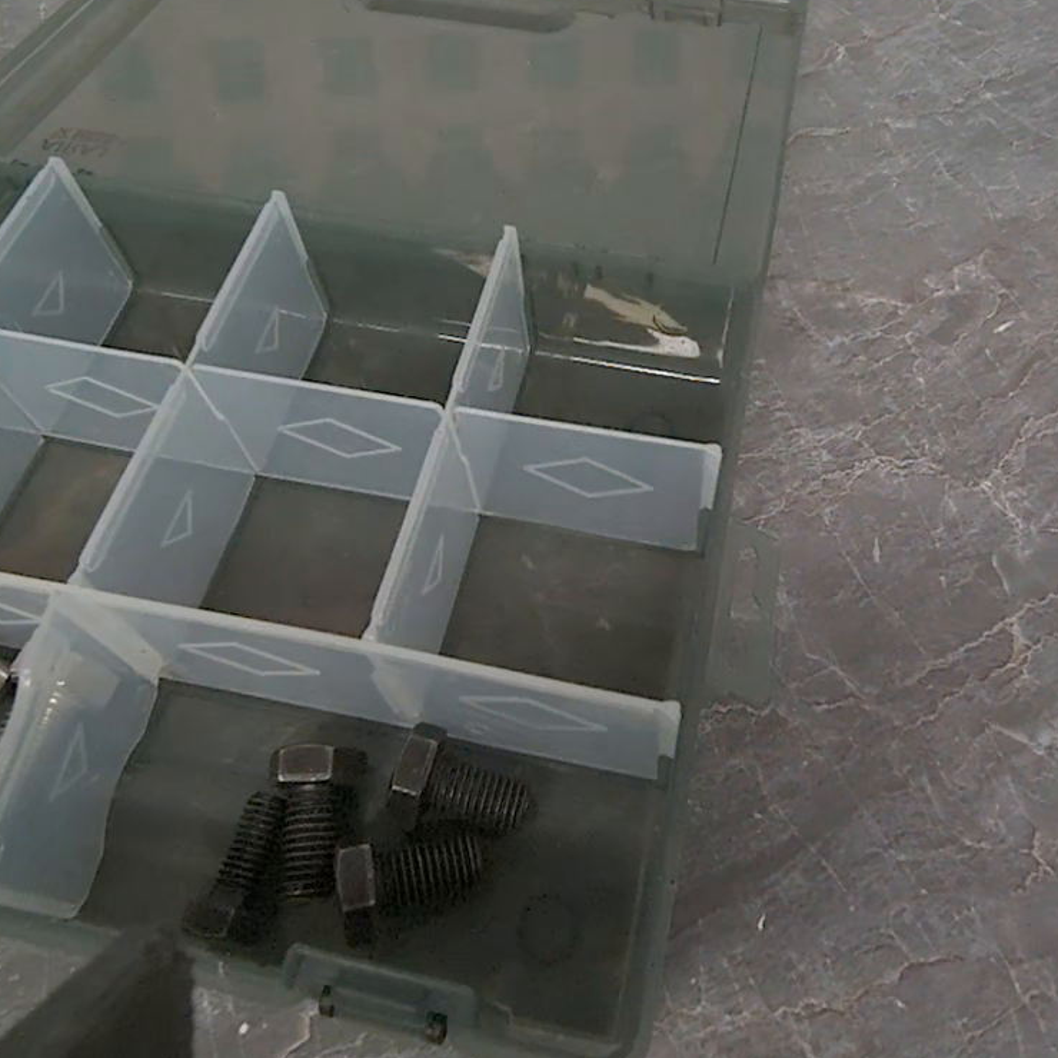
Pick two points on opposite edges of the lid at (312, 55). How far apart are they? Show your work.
True size ≈ 30.4 cm
Endpoints: (55, 14), (784, 130)
Size in pixels = √((784 − 55)² + (130 − 14)²) = 738 px
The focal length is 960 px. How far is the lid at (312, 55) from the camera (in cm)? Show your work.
Depth = focal length × true size / size in pixels = 960 × 30.4 / 738 = 39.5 cm
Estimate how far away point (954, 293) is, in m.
0.35
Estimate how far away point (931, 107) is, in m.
0.40
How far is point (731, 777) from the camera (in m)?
0.26
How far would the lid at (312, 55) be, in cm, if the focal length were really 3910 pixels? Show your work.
Depth = focal length × true size / size in pixels = 3910 × 30.4 / 738 = 161.1 cm
